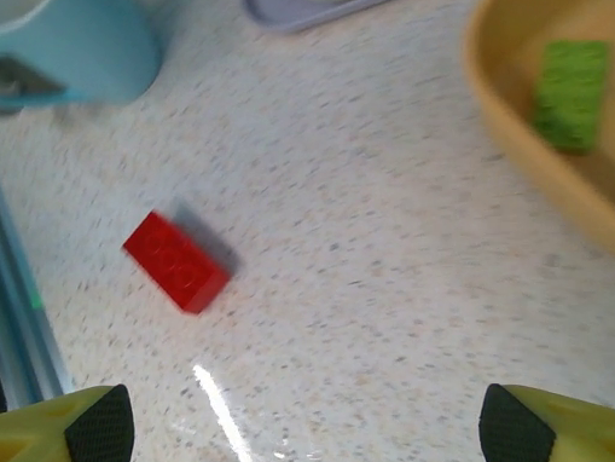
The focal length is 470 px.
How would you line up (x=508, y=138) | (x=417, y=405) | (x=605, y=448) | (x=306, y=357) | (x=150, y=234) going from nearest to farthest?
(x=605, y=448) < (x=508, y=138) < (x=417, y=405) < (x=306, y=357) < (x=150, y=234)

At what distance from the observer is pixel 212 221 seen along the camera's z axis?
0.307 metres

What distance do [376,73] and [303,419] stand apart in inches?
8.41

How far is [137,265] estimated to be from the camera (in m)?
0.314

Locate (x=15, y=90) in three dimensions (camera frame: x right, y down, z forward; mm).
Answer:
(-199, -96, 315)

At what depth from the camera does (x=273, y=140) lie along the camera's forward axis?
311 mm

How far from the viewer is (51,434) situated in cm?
6.8

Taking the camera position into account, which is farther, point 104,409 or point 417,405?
point 417,405

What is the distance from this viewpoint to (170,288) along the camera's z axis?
0.277m

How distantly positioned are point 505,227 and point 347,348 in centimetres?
10.8

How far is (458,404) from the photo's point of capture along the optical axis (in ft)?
0.784

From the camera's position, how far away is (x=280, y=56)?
0.327 meters

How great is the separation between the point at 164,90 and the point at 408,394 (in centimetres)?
26.8

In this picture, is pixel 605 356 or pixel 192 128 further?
pixel 192 128

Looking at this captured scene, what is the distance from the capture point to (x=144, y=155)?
33.7 cm

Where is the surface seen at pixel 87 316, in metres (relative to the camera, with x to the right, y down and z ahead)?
(-0.148, 0.057, 0.314)

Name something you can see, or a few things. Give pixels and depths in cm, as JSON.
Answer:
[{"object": "light blue mug", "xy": [57, 23], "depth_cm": 26.7}, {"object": "red lego", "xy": [178, 260], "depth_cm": 28.1}, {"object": "lavender tray", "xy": [286, 5], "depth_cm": 33.0}]

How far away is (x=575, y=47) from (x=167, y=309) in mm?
281
